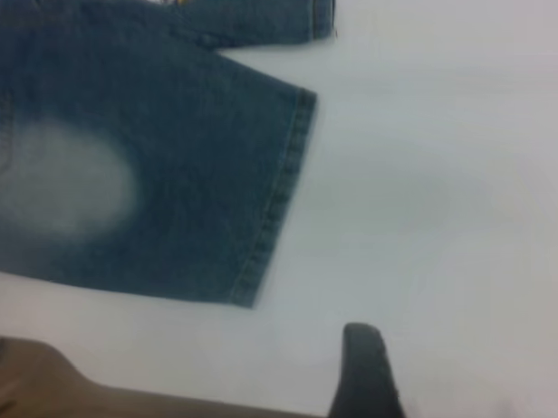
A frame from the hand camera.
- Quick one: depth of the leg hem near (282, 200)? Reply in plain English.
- Measured from the camera, the leg hem near (282, 200) is 16.5 inches away.
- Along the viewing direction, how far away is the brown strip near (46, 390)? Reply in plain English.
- The distance between the lens and the brown strip near (46, 390) is 15.4 inches.
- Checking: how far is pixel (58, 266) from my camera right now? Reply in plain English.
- The camera sees pixel (58, 266) at a depth of 16.7 inches.
